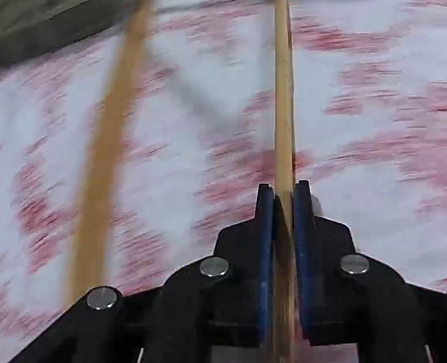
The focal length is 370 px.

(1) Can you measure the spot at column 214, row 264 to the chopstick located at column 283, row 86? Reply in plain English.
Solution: Around 10 cm.
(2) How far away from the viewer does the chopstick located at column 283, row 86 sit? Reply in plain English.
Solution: 15 cm, roughly.
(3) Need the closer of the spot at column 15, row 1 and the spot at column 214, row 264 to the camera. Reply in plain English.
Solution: The nearer one is the spot at column 214, row 264.
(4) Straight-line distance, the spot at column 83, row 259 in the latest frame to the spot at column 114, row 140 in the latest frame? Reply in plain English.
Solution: It's about 6 cm.
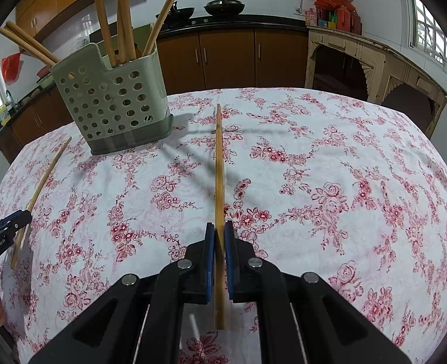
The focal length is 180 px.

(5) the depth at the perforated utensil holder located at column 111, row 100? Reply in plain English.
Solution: Approximately 16 cm.
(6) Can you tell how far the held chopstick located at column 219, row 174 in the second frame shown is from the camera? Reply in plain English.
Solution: I'd say 16 cm.
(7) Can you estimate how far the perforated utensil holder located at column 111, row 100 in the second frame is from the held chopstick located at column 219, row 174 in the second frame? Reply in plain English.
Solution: Just about 14 cm.
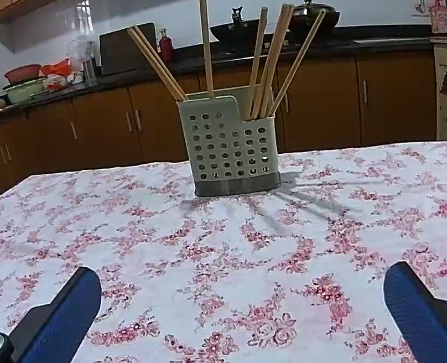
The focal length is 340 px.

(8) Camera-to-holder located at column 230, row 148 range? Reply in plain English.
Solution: I'd say 47 cm.
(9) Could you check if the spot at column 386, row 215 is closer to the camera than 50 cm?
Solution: Yep
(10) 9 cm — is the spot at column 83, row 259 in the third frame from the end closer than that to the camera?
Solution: Nope
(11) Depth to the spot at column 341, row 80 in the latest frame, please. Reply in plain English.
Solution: Close to 148 cm.
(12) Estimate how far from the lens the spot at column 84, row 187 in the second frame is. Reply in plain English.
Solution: Maybe 17 cm.
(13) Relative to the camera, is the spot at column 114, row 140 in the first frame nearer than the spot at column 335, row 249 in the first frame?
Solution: Nope
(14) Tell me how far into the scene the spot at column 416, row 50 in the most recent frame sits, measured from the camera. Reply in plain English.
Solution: Looks like 134 cm.
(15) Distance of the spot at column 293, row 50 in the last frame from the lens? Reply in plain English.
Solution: It's 153 cm away.
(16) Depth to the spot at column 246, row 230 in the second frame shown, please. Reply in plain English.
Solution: I'd estimate 13 cm.
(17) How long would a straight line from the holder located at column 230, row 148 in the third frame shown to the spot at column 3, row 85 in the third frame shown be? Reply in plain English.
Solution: roughly 262 cm
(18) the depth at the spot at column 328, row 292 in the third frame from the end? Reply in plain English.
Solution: I'd estimate 8 cm.
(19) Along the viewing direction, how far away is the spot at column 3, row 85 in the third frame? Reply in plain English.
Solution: Somewhere near 225 cm.
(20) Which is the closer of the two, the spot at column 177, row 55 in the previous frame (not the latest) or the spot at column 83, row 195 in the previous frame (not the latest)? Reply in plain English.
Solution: Should be the spot at column 83, row 195 in the previous frame (not the latest).
